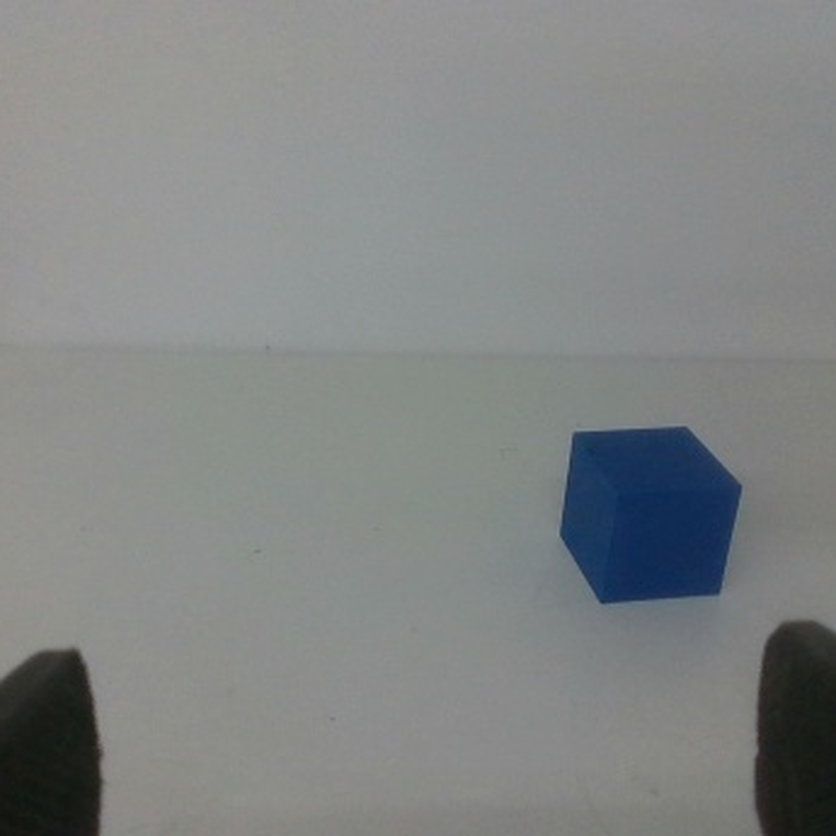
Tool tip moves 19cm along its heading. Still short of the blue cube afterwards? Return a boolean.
true
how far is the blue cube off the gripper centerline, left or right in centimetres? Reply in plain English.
9.2cm to the right to line up with the blue cube.
